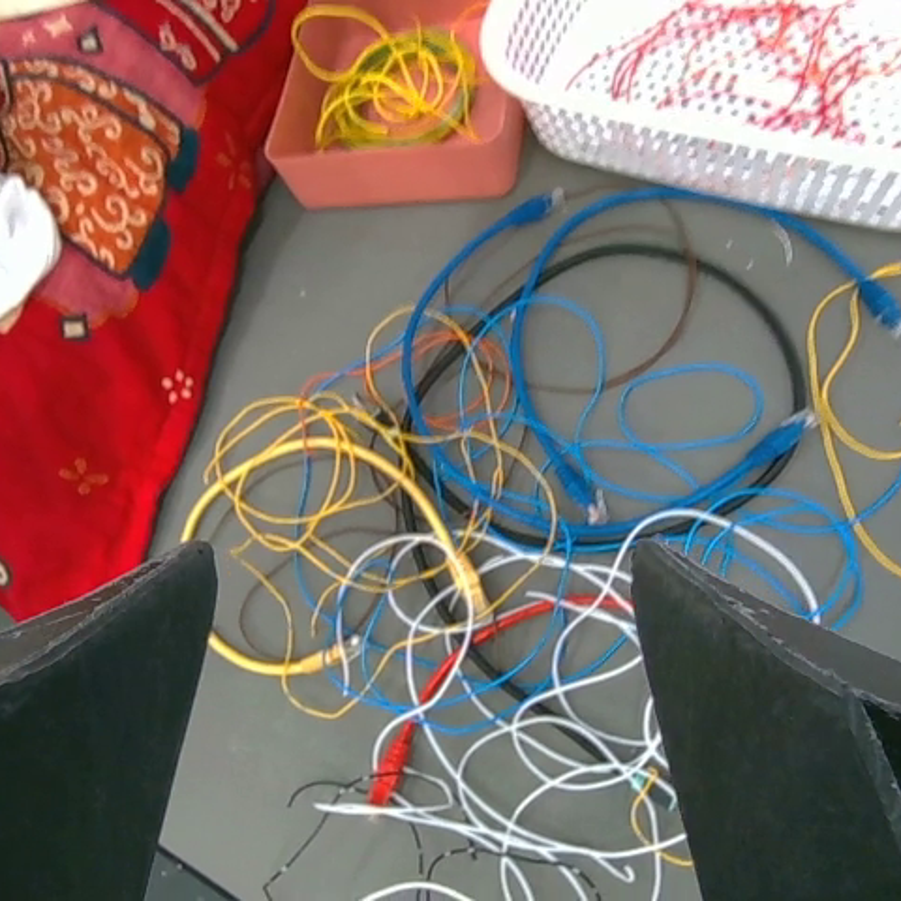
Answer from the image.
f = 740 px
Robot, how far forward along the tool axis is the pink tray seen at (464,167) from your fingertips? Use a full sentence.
The pink tray lies ahead of the gripper tips, along the gripper axis, by 413 mm.

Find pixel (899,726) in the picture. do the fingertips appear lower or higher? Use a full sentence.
The fingertips are higher in the picture.

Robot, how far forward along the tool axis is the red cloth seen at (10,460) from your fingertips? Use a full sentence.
The red cloth lies ahead of the gripper tips, along the gripper axis, by 228 mm.

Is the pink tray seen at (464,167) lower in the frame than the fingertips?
No.

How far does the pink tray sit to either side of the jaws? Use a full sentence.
The sideways correction needed to align the end effector with the pink tray is 22 mm right.

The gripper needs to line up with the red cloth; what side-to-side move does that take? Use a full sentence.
Seen from the wrist camera, the red cloth is offset from the fingertips by 280 mm left.

